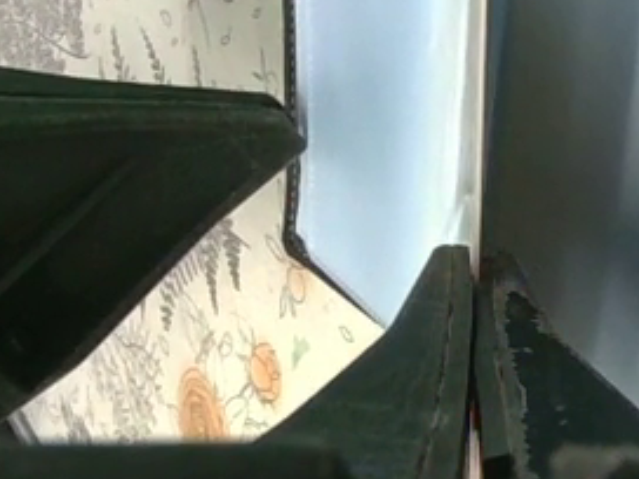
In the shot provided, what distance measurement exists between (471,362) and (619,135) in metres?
0.053

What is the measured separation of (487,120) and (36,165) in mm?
100

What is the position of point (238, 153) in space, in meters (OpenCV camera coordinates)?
(-0.017, -0.019, 0.226)

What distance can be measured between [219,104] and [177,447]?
0.191 metres

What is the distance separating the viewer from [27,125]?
20.6 cm

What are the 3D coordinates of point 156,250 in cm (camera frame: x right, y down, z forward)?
(-3.4, 0.2, 22.9)

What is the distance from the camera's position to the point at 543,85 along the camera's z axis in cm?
15.0

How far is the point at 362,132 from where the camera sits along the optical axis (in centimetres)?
19.8

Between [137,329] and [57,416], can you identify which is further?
[57,416]

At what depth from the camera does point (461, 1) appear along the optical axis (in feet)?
0.521

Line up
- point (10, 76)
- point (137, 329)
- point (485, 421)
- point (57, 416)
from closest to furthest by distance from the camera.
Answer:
point (485, 421) → point (10, 76) → point (137, 329) → point (57, 416)

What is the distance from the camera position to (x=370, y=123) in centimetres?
19.5

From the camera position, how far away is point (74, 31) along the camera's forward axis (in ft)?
1.321

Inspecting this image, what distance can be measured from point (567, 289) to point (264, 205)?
0.130 m

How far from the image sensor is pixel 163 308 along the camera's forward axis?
352 mm

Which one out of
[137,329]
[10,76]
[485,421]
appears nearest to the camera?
[485,421]

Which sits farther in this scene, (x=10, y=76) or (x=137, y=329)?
(x=137, y=329)

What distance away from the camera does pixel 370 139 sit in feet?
0.644

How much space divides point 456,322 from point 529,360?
0.046ft

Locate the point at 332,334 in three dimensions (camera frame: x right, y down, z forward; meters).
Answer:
(0.004, 0.023, 0.251)

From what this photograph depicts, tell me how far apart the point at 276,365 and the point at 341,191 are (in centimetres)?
8.4

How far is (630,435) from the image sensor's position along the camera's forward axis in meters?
0.080
